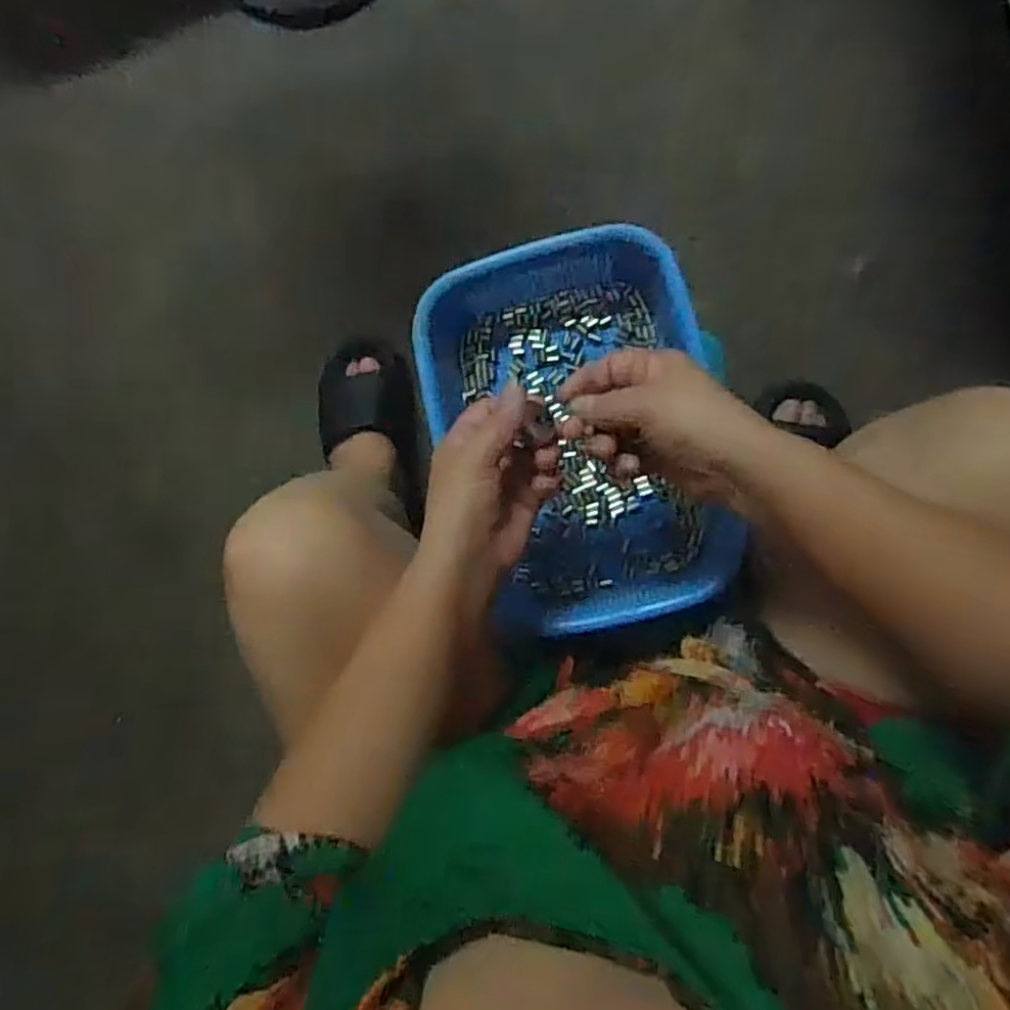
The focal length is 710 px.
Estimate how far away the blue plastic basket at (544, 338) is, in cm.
57.4
